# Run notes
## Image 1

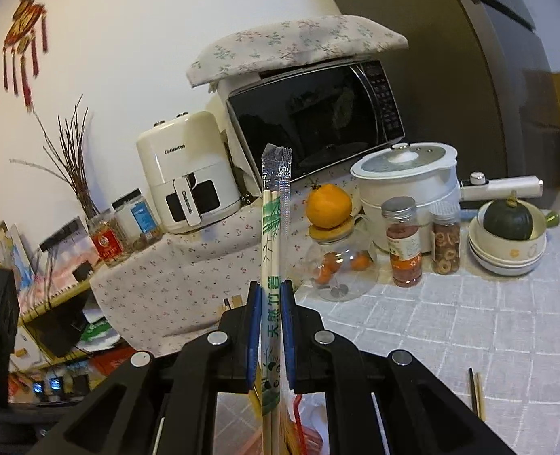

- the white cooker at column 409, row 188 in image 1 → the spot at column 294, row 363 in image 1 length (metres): 0.387
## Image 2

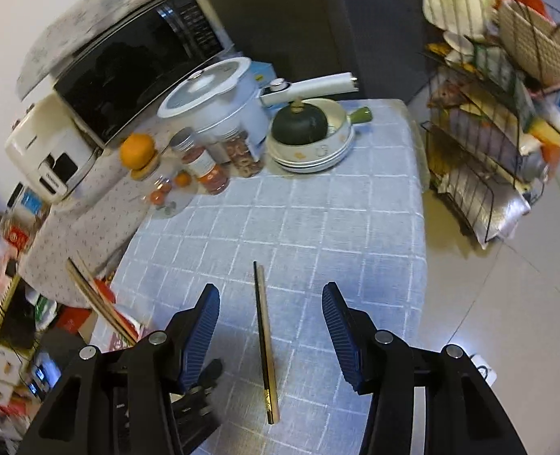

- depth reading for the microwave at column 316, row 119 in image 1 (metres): 0.552
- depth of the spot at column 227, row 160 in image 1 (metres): 0.641
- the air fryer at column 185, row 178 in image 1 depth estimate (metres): 0.520
